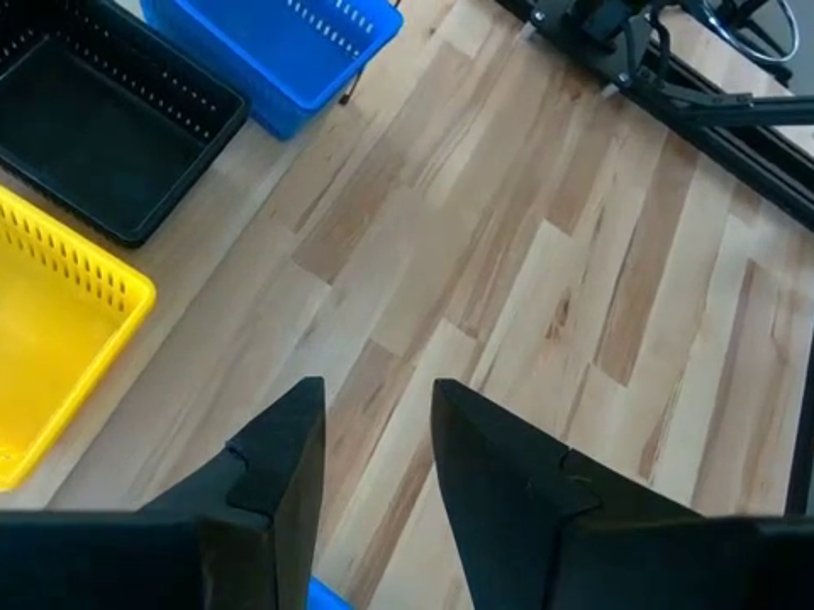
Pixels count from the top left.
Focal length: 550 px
1. Q: fingertip offset to the black basket near column 46, row 77 in gripper frame? Tell me briefly.
Should be 219 mm left, 80 mm up and 324 mm forward.
2. Would moving the gripper 600 mm in its pointing direction leave it still before the blue basket near column 287, row 48? Yes or no?
No.
3. Check the wrist cam and decide if the hand goes up or down to aim at the blue basket near column 287, row 48. Answer in a sentence.
Go up.
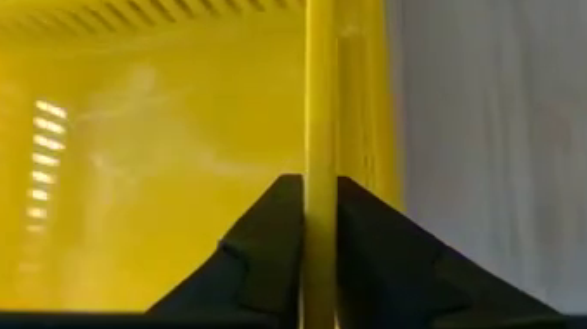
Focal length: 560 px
4. Would moving the gripper 180 mm in its pointing direction leave it still before the yellow basket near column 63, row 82? Yes or no?
No.
